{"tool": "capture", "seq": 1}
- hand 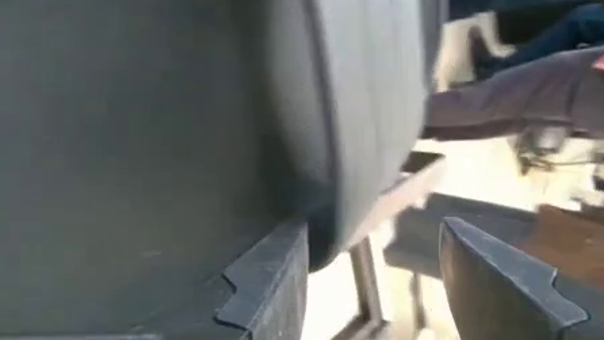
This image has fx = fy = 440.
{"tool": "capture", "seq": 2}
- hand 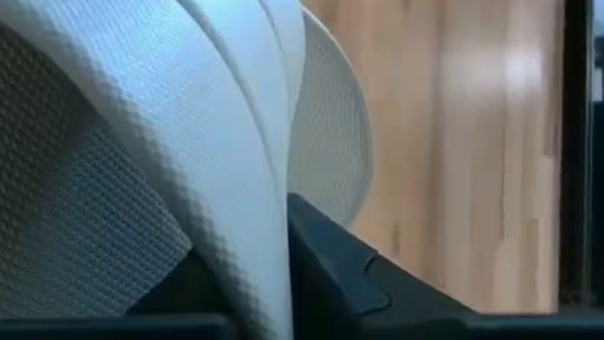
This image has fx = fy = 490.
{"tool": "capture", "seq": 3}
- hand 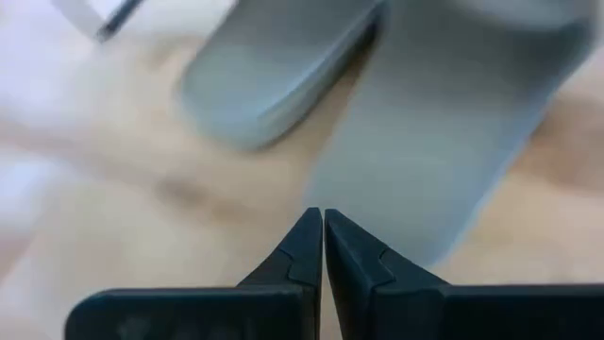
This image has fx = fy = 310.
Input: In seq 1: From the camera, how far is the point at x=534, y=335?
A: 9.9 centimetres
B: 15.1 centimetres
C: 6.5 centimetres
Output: C
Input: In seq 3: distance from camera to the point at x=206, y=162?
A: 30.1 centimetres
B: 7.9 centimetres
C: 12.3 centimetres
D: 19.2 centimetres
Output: D
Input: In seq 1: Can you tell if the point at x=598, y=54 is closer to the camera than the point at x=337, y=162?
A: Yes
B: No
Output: B
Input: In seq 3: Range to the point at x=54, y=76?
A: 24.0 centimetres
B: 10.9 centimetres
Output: A
